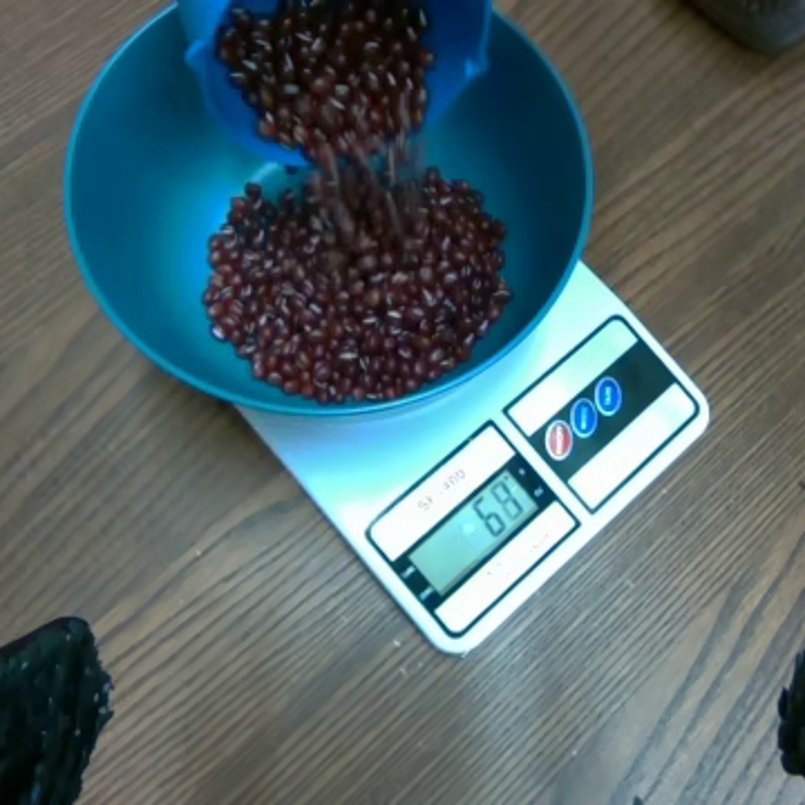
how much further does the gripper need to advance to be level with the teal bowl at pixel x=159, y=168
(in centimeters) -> 21.0
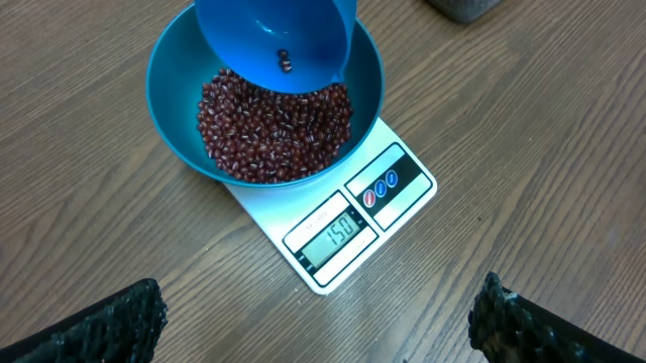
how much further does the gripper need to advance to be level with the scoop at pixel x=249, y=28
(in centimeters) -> 15.7
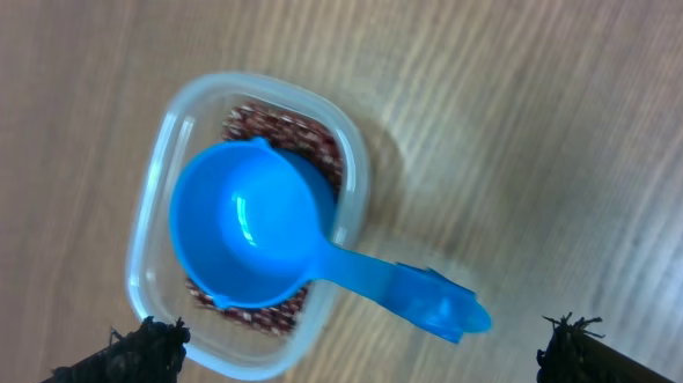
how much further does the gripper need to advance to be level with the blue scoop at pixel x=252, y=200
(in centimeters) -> 14.2
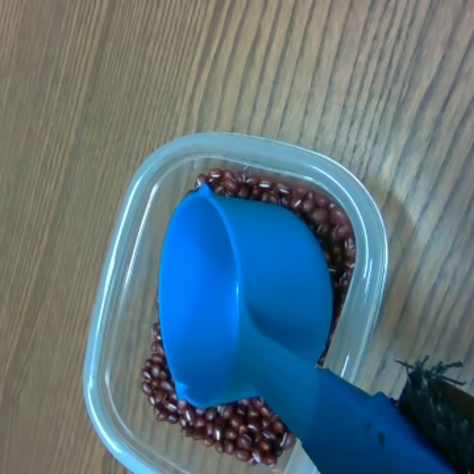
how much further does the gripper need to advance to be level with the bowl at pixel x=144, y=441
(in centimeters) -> 7.3
